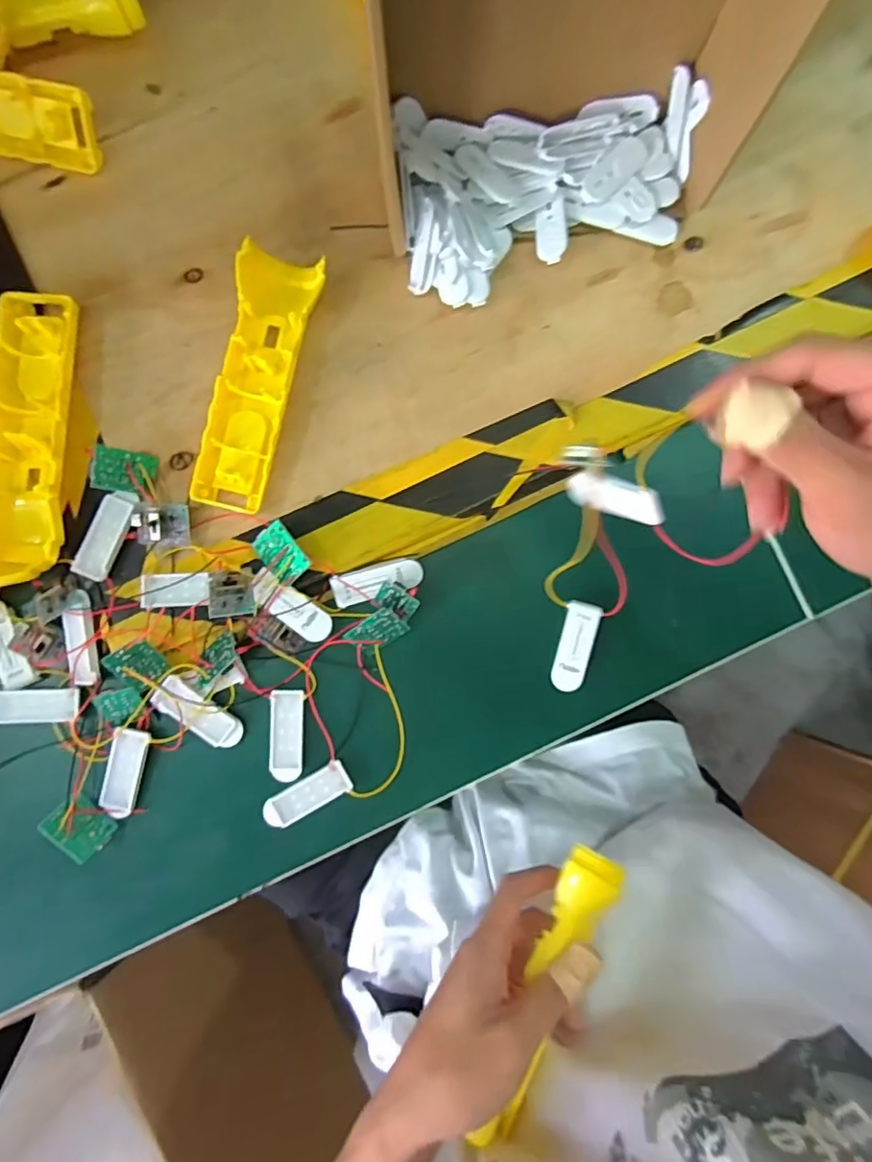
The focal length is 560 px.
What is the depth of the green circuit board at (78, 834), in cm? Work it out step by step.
Edges: (56, 809), (104, 848)
Real size ≈ 3.7 cm
Size in pixels = sqrt((104 - 56)^2 + (848 - 809)^2) = 62 px
Depth = focal length * real size / size in pixels = 560 * 3.7 / 62 = 33.4 cm
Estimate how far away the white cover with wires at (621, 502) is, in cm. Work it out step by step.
Edges: (566, 483), (664, 515)
Real size ≈ 5.6 cm
Size in pixels = sqrt((664 - 566)^2 + (515 - 483)^2) = 103 px
Depth = focal length * real size / size in pixels = 560 * 5.6 / 103 = 30.4 cm
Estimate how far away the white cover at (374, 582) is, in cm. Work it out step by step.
Edges: (332, 594), (423, 569)
Real size ≈ 6.1 cm
Size in pixels = sqrt((423 - 332)^2 + (594 - 569)^2) = 94 px
Depth = focal length * real size / size in pixels = 560 * 6.1 / 94 = 36.3 cm
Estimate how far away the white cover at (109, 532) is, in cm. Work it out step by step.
Edges: (126, 492), (85, 579)
Real size ≈ 5.9 cm
Size in pixels = sqrt((126 - 85)^2 + (579 - 492)^2) = 96 px
Depth = focal length * real size / size in pixels = 560 * 5.9 / 96 = 34.4 cm
